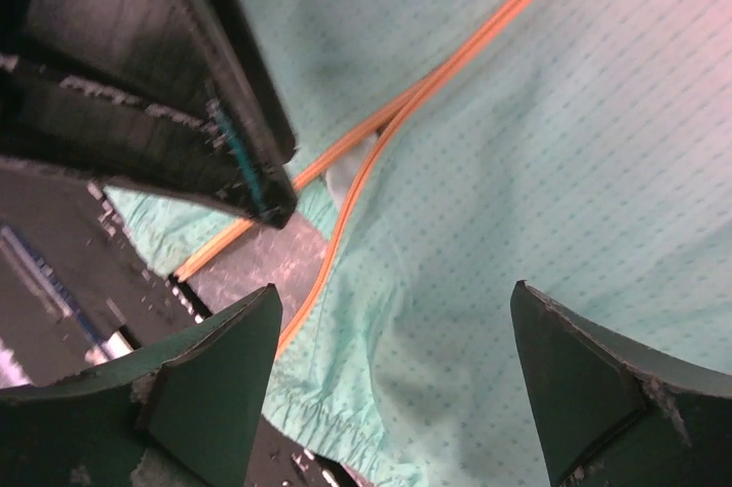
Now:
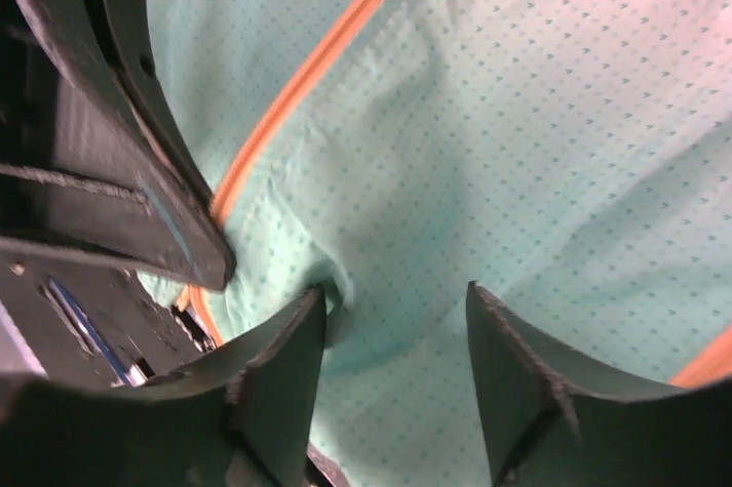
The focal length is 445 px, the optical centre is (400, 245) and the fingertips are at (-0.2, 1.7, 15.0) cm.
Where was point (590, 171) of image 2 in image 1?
[677, 203]
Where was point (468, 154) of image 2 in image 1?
[558, 168]
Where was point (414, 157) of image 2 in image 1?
[495, 166]
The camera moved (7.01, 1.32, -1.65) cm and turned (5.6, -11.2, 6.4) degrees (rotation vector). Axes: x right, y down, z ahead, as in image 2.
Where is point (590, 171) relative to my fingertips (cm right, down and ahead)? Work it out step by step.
Same point in image 1: (677, 203)
Lens distortion: small
Without the rotation = (677, 203) rotated by (-5.6, 11.2, -6.4) degrees = (808, 203)
Parallax in x = 808 - 590 = 218 px
Pixels from centre = 808 - 400 = 408 px
Depth = (focal length * move right - pixels from centre * move ahead) / parallax = (445 * 7.01 - 408 * (-1.65)) / 218 = (3119.45 - (-673.2)) / 218 = 3792.65 / 218 = 17.4 cm
Right of the camera = (x - centre x) * depth / focal length = (590 - 400) * 17.4 / 445 = 7.4 cm
Down from the camera = (y - centre y) * depth / focal length = (171 - 245) * 17.4 / 445 = -2.9 cm
From the fingertips = (right, down, depth) - fingertips = (7.4, -2.9, 17.4) - (-0.2, 1.7, 15.0) = (7.6, -4.6, 2.4) cm
Between the fingers? no
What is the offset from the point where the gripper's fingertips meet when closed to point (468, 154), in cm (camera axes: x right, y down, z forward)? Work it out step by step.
Same point in image 1: (558, 168)
Lens distortion: small
Without the rotation = (558, 168) rotated by (-5.6, 11.2, -6.4) degrees = (653, 184)
Parallax in x = 653 - 468 = 185 px
Pixels from centre = 653 - 400 = 253 px
Depth = (focal length * move right - pixels from centre * move ahead) / parallax = (445 * 7.01 - 253 * (-1.65)) / 185 = (3119.45 - (-417.45)) / 185 = 3536.9 / 185 = 19.1 cm
Right of the camera = (x - centre x) * depth / focal length = (468 - 400) * 19.1 / 445 = 2.9 cm
Down from the camera = (y - centre y) * depth / focal length = (154 - 245) * 19.1 / 445 = -3.9 cm
From the fingertips = (right, down, depth) - fingertips = (2.9, -3.9, 19.1) - (-0.2, 1.7, 15.0) = (3.1, -5.6, 4.1) cm
Between the fingers? no
